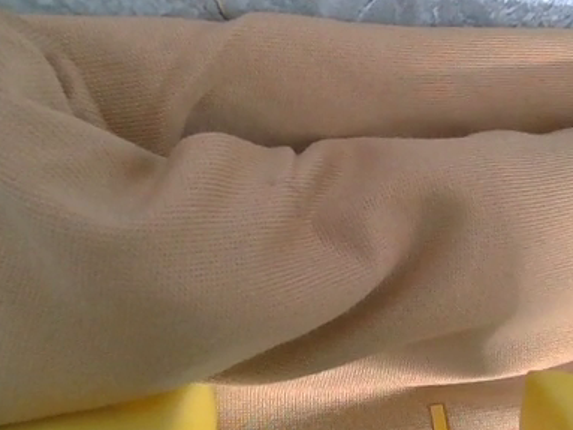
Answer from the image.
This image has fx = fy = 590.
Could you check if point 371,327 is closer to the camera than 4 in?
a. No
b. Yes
b
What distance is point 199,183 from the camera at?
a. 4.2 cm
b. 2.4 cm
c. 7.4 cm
c
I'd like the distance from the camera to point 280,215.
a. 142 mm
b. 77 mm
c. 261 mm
b
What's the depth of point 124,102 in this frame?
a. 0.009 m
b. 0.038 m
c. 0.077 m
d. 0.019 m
c
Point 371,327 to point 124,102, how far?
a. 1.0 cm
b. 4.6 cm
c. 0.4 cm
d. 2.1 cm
b
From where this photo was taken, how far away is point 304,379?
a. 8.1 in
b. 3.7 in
b
